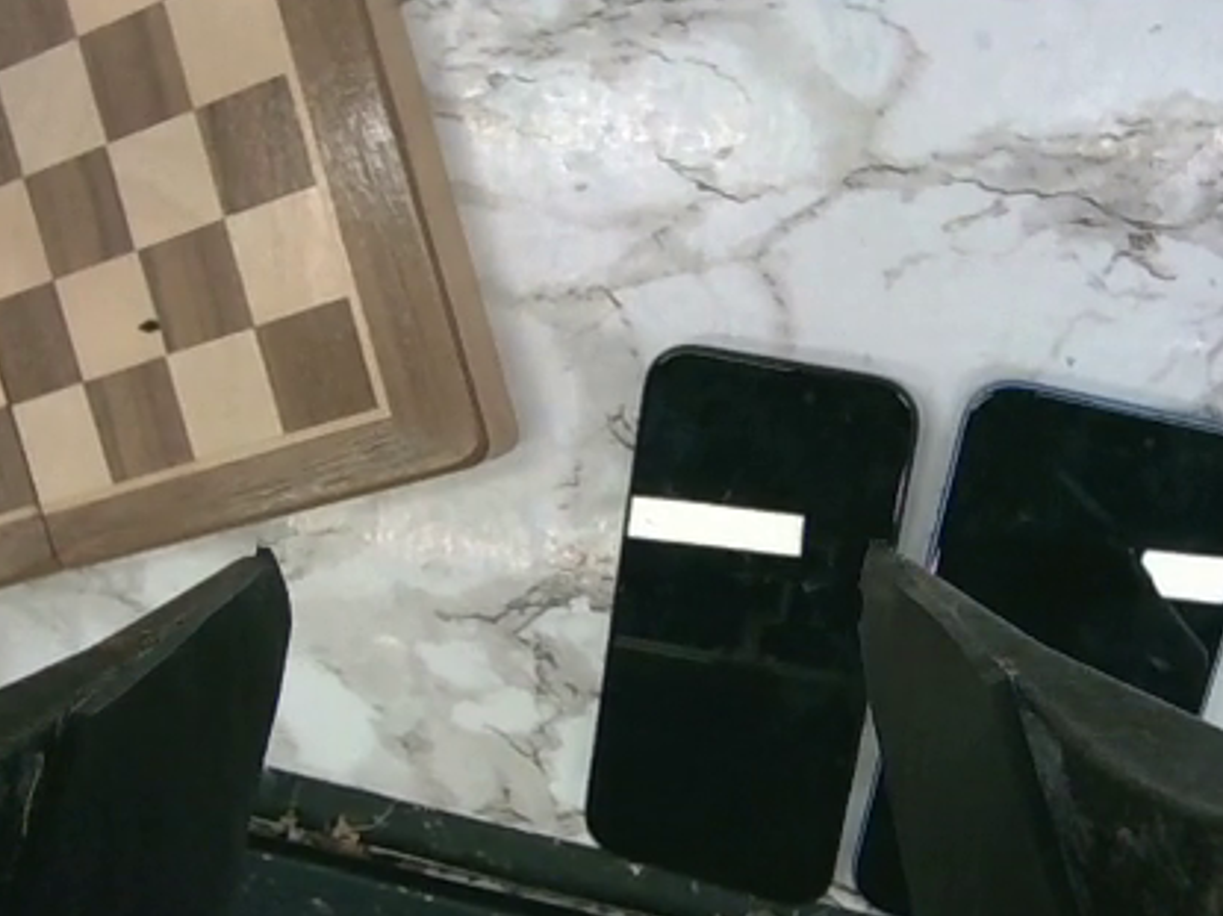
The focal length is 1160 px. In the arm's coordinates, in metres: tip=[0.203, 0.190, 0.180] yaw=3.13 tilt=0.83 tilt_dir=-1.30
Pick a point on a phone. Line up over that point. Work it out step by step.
Phone: at (770, 472)
Where the gripper would land: (770, 460)
Offset right in the image ≈ 0.000 m
Offset up in the image ≈ -0.003 m
Image right, in the arm's axes = (cos(yaw), sin(yaw)) = (cos(3.13), sin(3.13)) = (-1.000, 0.012)
Image up, in the arm's axes = (-sin(yaw), cos(yaw)) = (-0.012, -1.000)
Move = offset right × image right + offset up × image up = 0.000 × (-1.000, 0.012) + (-0.003) × (-0.012, -1.000) = (0.000, 0.003) m
Goal = tip + move = (0.203, 0.190) + (0.000, 0.003) = (0.203, 0.193) m
Distance to move = √(0.000² + 0.003²) = 0.003 m
Lined up before the move (within 0.02 m)? 0.003 < 0.02, so yes
